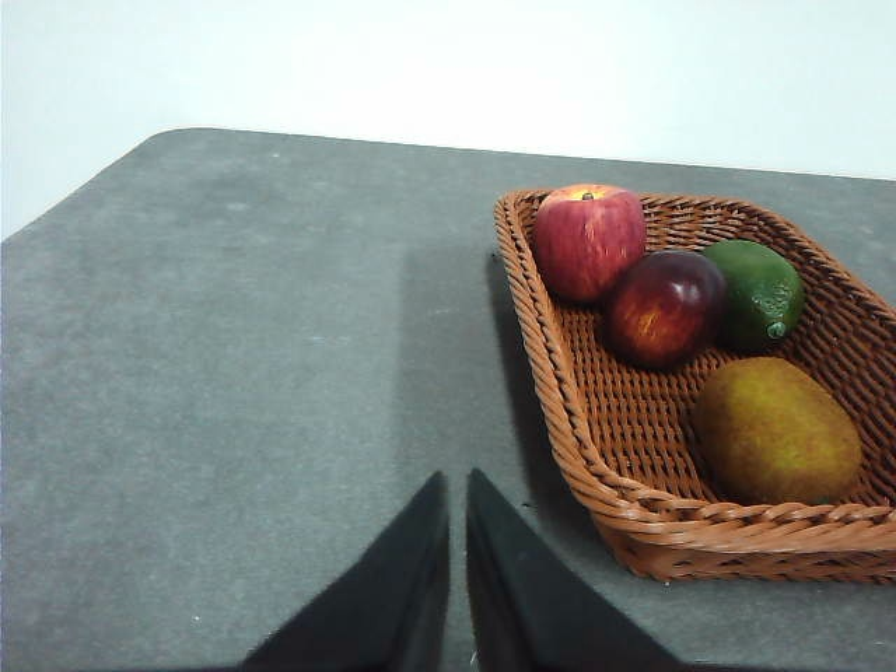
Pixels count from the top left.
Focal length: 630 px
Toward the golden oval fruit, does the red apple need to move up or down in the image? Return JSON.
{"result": "down"}
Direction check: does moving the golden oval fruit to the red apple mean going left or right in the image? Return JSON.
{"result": "left"}
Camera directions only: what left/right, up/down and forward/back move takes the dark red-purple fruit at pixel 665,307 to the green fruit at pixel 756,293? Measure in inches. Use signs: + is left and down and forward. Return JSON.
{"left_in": -2.2, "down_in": -0.3, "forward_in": 0.9}
